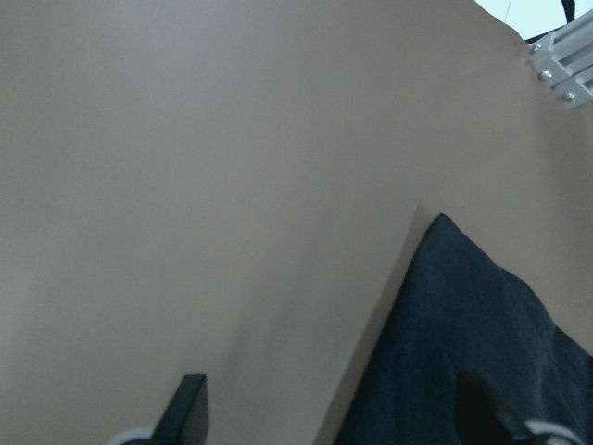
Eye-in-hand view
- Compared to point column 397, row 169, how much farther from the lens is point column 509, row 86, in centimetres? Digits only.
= 7.6
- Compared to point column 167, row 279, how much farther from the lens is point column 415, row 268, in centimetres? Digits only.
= 5.7
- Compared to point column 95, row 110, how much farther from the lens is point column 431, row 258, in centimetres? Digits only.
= 4.6
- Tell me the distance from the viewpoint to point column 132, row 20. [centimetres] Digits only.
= 25.1
